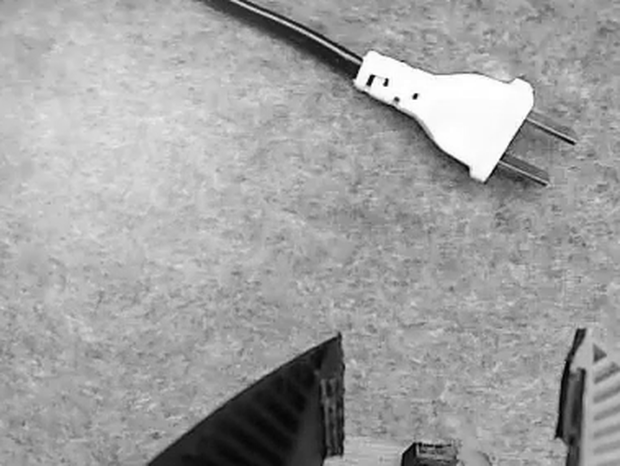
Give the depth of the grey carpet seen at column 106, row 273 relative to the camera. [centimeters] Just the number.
22.2
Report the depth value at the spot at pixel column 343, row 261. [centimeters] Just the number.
21.0
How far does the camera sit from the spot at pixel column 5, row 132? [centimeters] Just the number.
20.5
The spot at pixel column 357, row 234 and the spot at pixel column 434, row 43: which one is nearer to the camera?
spot at pixel column 434, row 43
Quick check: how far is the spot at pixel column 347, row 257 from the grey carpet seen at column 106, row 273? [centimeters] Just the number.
7.0
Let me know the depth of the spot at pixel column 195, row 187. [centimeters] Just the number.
20.6
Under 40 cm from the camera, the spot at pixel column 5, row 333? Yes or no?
Yes.
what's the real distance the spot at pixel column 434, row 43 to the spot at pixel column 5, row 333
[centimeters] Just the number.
15.6
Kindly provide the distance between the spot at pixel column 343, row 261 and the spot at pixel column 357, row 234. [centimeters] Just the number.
1.0
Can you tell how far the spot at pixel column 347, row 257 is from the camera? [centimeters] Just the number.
20.9
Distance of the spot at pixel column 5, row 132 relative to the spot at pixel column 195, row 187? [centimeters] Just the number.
5.0
